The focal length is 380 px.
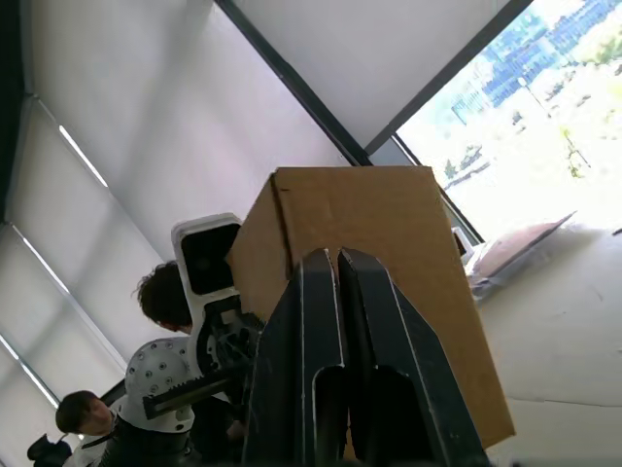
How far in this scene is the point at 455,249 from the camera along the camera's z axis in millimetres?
135

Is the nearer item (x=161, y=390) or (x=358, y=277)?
(x=358, y=277)

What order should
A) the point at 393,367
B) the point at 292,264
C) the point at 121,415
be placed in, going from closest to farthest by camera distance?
the point at 393,367
the point at 292,264
the point at 121,415

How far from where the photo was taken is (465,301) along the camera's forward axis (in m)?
0.128

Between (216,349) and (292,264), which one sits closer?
(292,264)

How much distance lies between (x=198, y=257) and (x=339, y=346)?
0.184 m

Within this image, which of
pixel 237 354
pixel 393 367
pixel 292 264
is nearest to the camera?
pixel 393 367

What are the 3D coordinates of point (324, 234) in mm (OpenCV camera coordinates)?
(5, 0, 116)

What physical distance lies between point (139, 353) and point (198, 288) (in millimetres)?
105

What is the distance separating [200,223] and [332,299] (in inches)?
7.17

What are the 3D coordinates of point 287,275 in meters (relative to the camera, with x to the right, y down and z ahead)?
(-0.007, 0.013, 0.119)

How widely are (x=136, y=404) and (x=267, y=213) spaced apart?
9.11 inches

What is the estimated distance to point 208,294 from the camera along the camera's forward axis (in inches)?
9.02

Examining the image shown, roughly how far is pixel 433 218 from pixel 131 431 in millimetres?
272

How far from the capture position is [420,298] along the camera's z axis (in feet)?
0.403

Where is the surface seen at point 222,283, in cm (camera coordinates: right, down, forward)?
(-5.2, 3.0, 23.2)

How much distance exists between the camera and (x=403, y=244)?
12.7cm

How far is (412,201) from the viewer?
0.130 meters

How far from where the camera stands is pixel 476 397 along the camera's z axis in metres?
0.114

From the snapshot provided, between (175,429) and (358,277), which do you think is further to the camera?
(175,429)

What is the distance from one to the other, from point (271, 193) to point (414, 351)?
0.069m

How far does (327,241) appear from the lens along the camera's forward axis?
11.6 centimetres

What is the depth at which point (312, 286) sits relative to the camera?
76mm
